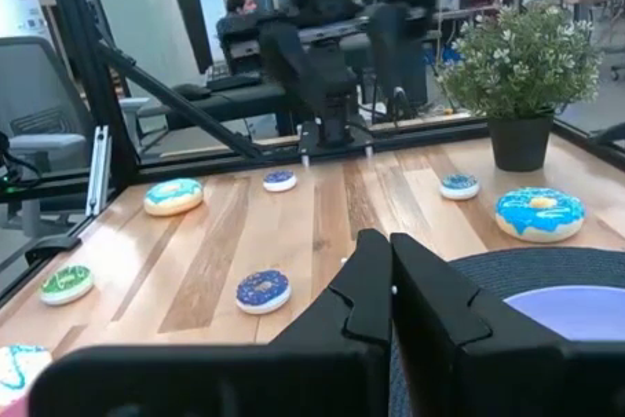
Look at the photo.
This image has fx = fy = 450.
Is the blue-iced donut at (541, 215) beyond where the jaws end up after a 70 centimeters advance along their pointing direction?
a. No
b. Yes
a
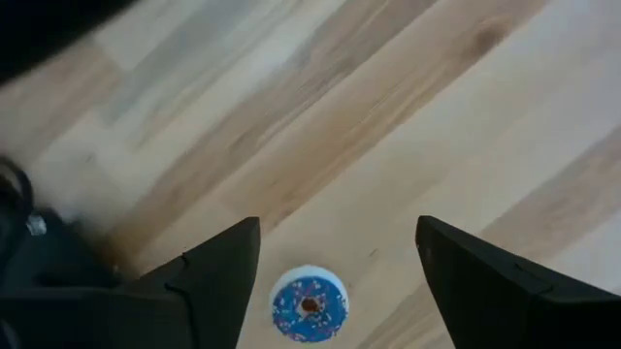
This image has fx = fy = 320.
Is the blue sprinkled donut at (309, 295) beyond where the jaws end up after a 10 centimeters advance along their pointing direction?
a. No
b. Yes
a
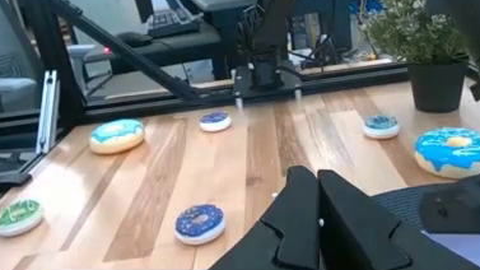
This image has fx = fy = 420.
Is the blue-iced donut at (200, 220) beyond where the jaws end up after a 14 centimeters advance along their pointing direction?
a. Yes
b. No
a
